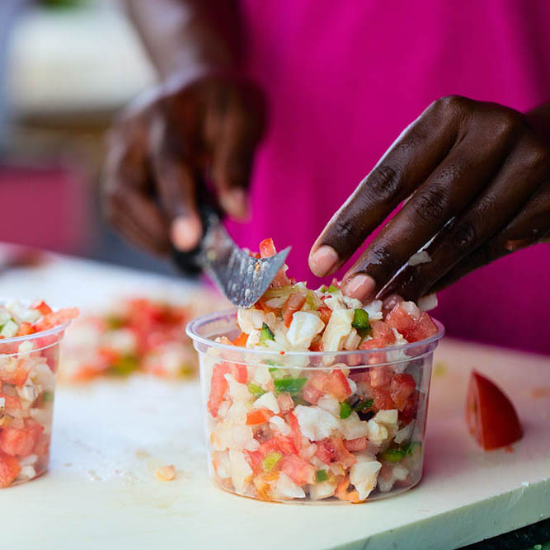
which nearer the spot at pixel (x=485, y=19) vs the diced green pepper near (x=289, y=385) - the diced green pepper near (x=289, y=385)
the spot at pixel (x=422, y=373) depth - 23.4 inches
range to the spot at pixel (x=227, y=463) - 23.5 inches
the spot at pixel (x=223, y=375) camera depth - 23.2 inches
